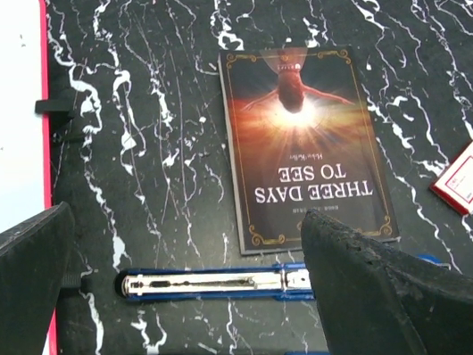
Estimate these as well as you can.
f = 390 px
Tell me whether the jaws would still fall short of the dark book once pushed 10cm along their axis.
Yes.
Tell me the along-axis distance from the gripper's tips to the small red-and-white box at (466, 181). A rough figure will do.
14cm.
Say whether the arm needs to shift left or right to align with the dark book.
Right.
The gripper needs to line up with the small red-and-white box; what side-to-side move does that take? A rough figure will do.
Right 26cm.
